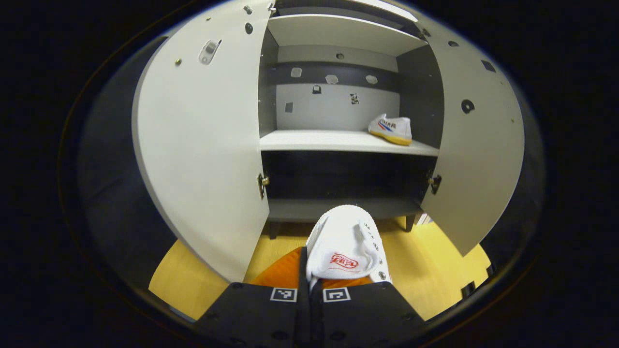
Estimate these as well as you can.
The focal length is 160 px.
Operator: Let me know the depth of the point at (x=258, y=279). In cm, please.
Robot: About 7.9cm
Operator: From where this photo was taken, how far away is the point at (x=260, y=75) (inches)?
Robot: About 11.8in
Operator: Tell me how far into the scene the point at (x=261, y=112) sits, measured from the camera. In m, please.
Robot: About 0.357m
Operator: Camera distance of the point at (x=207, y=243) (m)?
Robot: About 0.142m
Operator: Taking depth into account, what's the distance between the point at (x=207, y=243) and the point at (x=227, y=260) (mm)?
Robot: About 66mm
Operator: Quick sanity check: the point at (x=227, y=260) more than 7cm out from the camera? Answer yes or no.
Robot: Yes
